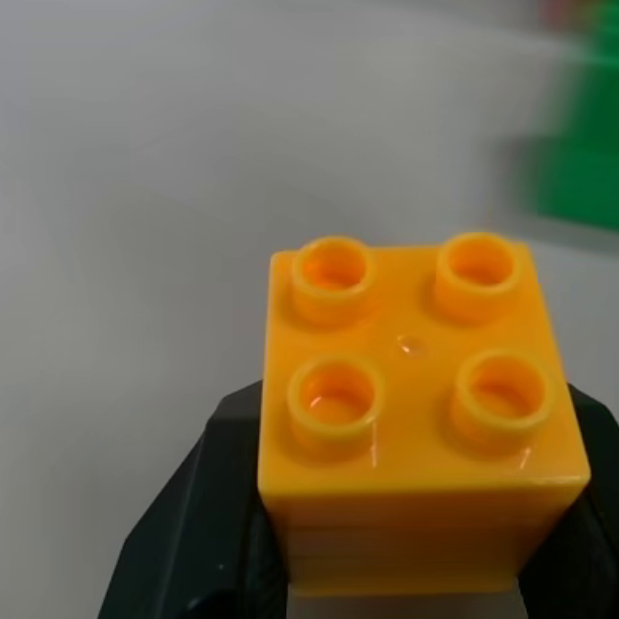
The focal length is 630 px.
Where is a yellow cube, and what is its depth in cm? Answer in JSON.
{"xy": [424, 462], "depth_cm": 6.4}
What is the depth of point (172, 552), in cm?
6.1
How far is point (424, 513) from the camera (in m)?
0.067
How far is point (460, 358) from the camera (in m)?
0.072
